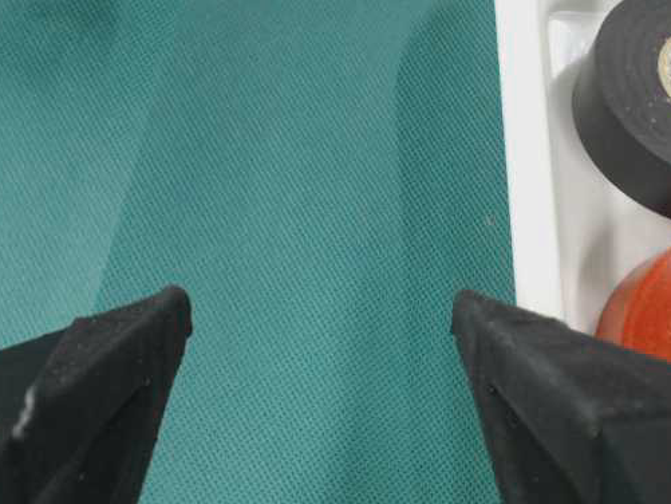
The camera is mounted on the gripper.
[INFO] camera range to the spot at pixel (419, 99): 25.2 centimeters
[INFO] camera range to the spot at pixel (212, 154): 24.1 centimeters
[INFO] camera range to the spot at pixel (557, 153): 25.0 centimeters
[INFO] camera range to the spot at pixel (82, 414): 10.7 centimeters
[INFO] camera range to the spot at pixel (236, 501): 21.7 centimeters
